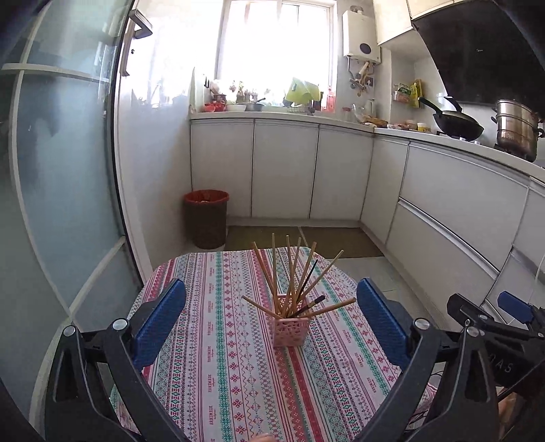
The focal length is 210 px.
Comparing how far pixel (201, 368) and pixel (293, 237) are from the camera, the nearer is pixel (201, 368).
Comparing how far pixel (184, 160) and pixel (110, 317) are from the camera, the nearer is pixel (110, 317).
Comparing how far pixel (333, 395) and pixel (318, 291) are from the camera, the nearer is pixel (333, 395).
